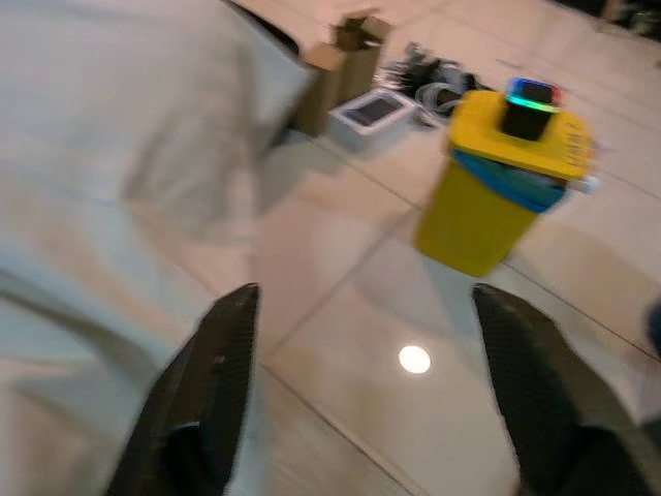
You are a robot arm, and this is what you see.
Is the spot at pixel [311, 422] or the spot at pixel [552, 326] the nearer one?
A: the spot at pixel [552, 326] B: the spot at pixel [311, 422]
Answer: A
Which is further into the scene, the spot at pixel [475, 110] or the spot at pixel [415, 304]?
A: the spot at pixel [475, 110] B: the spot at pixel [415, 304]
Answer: B
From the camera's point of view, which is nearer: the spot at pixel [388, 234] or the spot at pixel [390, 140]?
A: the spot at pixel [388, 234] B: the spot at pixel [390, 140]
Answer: A
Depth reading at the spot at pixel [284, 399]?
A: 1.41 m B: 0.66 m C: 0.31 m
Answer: B
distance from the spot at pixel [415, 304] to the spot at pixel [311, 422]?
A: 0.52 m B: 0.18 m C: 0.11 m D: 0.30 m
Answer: D
